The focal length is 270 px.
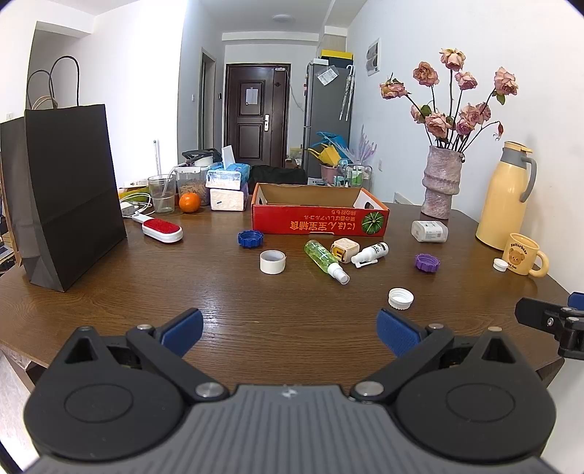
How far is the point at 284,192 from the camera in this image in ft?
2.70

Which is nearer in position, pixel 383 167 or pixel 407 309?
pixel 407 309

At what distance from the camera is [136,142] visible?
2.62m

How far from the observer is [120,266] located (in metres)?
0.46

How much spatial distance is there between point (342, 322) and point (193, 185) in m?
0.62

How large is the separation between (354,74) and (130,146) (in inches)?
109.68

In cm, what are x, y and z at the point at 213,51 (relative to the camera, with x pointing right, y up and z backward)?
(-121.0, 299.8, -337.6)

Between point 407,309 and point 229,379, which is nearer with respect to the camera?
point 229,379

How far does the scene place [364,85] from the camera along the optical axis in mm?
2437

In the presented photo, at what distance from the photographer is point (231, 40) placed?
372.7 centimetres

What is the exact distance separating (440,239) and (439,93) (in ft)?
3.40

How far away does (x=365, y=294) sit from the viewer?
435 mm

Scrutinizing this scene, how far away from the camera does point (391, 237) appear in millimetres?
662

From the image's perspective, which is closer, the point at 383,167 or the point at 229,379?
the point at 229,379

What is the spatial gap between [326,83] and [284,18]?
151.2 centimetres

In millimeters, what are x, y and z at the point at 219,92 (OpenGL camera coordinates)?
(-1244, 2622, -4117)

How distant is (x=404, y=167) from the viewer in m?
1.67

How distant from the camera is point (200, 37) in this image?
271.3 centimetres

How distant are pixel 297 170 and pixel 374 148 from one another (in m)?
0.80

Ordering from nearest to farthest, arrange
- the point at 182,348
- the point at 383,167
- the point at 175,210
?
the point at 182,348
the point at 175,210
the point at 383,167

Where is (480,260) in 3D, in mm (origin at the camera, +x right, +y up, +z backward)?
(476, -42, -566)

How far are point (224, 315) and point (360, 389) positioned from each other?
33.8 cm

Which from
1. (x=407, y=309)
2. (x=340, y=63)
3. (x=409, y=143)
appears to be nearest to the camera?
(x=407, y=309)
